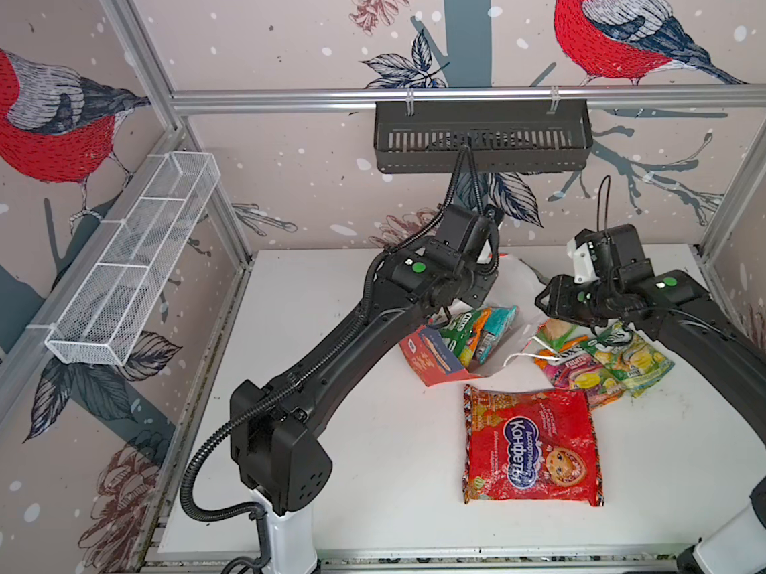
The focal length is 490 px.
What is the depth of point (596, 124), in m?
1.021
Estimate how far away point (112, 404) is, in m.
0.817
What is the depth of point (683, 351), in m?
0.555
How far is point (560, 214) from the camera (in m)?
1.197
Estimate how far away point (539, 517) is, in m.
0.829
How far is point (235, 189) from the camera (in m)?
1.124
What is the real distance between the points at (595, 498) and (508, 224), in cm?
66.6
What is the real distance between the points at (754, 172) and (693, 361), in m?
0.722
